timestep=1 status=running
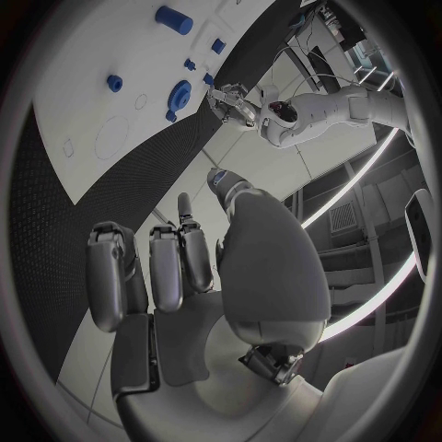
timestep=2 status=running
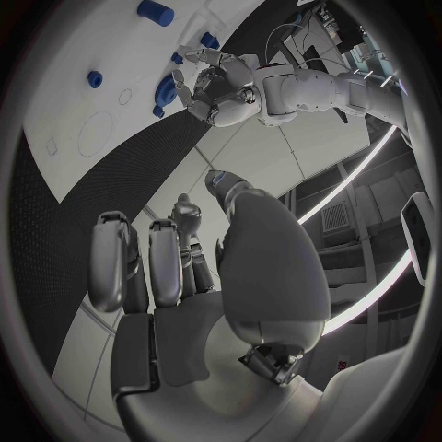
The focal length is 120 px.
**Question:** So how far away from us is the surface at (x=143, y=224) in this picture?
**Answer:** 107.4 centimetres

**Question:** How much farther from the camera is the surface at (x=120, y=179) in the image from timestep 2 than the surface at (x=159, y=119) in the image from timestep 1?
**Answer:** 6.0 centimetres

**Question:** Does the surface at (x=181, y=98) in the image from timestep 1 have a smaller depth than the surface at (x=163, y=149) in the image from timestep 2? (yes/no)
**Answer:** yes

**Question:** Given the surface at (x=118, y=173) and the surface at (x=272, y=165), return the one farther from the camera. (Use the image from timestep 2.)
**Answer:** the surface at (x=272, y=165)

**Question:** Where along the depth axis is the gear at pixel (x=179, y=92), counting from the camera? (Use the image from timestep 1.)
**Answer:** 18.6 centimetres

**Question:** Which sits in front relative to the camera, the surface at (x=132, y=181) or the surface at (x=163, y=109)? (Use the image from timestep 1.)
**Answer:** the surface at (x=163, y=109)

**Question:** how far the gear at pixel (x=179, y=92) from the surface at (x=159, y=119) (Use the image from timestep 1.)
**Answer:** 6.3 centimetres

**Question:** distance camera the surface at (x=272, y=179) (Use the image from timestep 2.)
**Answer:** 111.8 centimetres

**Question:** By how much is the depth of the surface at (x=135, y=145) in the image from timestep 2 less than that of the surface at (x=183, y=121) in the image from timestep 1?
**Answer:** 8.8 centimetres

